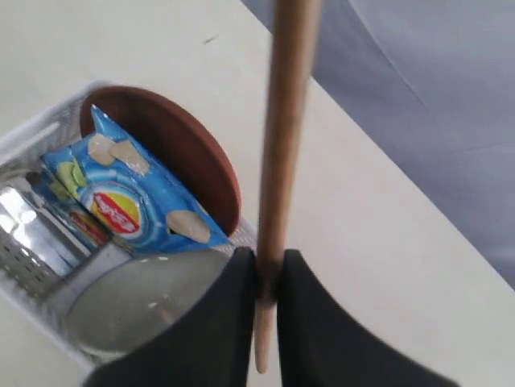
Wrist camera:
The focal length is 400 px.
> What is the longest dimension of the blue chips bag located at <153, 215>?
Around 113 millimeters long.
